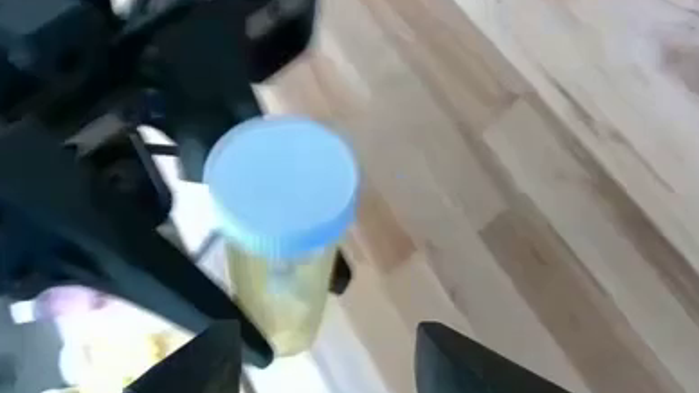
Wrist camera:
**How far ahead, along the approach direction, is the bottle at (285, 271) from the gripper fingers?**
~0.5 cm

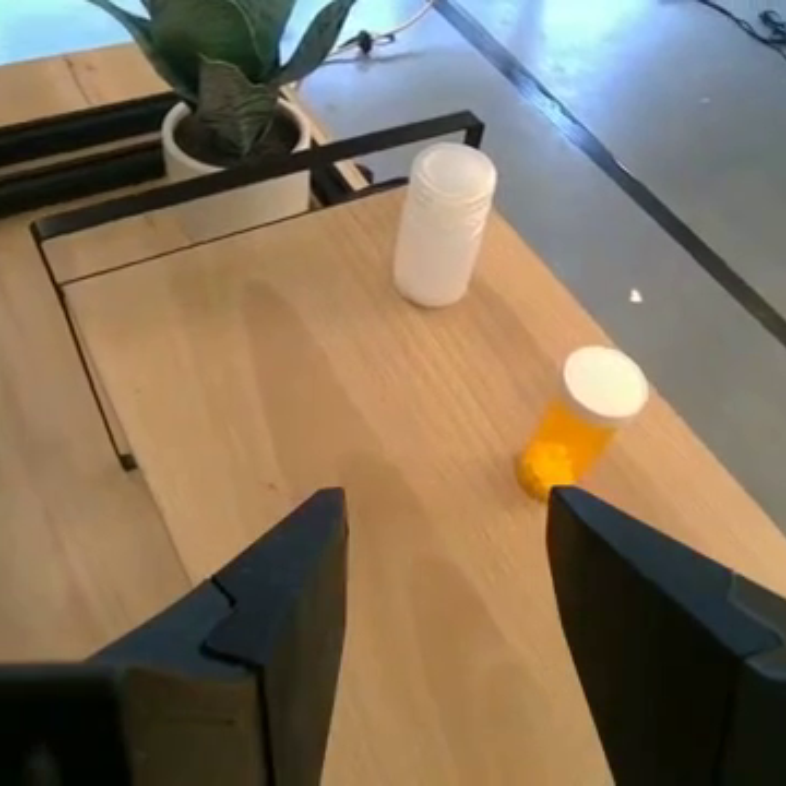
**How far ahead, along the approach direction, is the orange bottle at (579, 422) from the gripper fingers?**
~10.3 cm

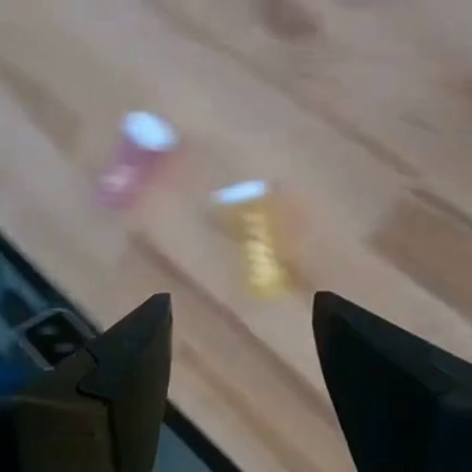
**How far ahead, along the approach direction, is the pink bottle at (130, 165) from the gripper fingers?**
~17.7 cm

